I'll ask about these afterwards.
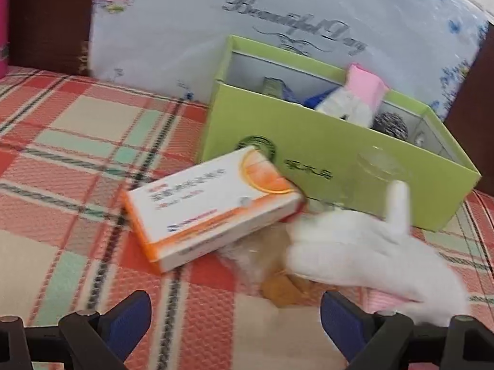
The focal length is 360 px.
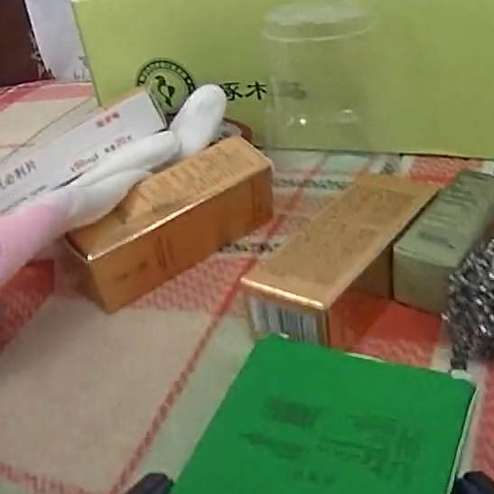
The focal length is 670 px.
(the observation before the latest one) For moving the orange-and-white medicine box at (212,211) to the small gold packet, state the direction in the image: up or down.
Down

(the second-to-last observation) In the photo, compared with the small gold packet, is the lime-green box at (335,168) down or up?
Up

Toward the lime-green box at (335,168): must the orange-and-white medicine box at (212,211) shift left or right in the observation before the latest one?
Right

